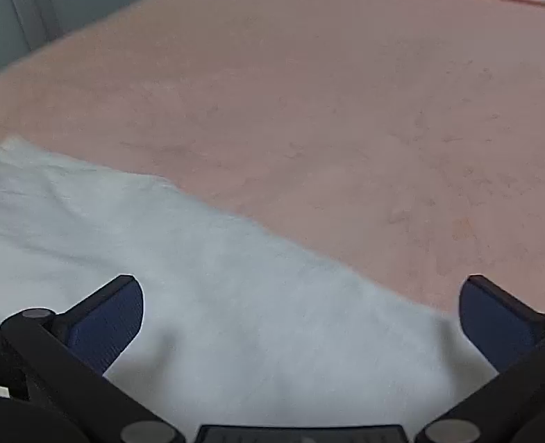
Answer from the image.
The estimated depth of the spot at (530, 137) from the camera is 23.4 centimeters.
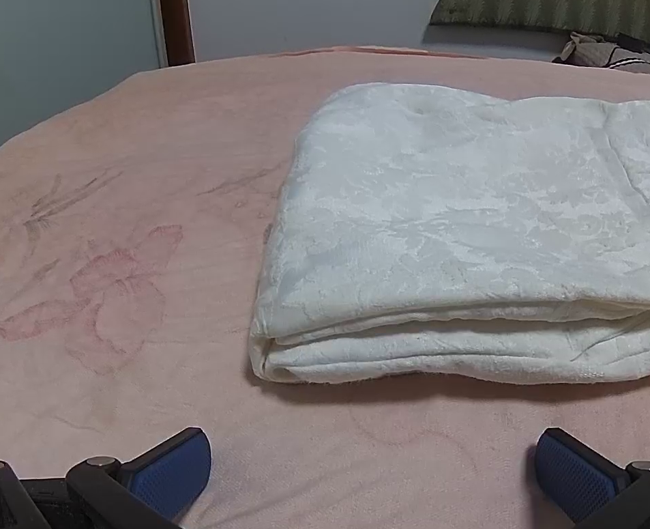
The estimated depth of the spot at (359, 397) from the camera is 14.9 centimeters.
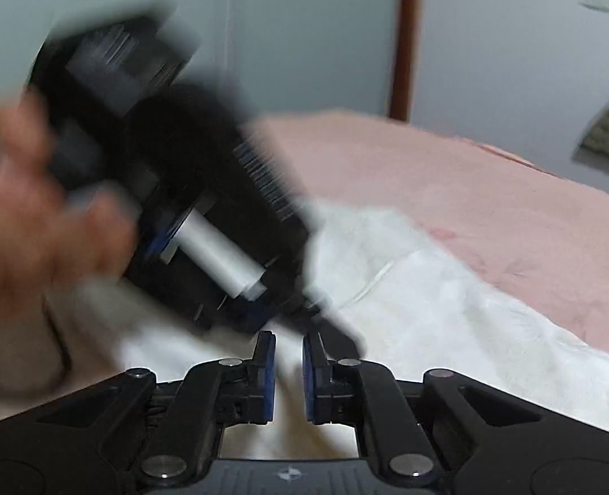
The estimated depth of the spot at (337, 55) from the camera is 136.9 centimeters.
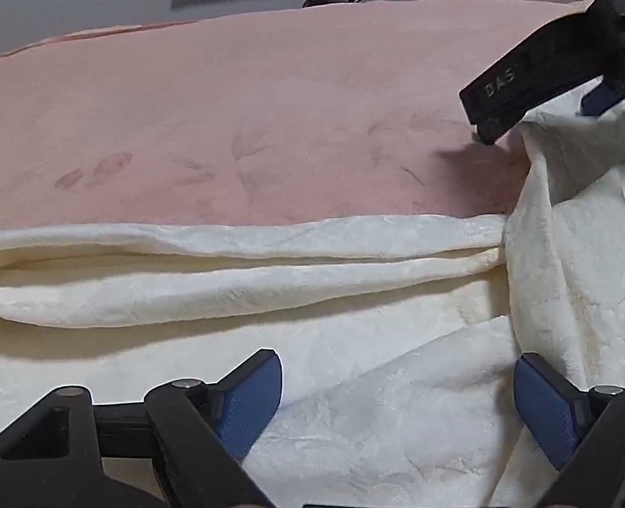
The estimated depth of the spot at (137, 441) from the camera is 9.6 centimeters.
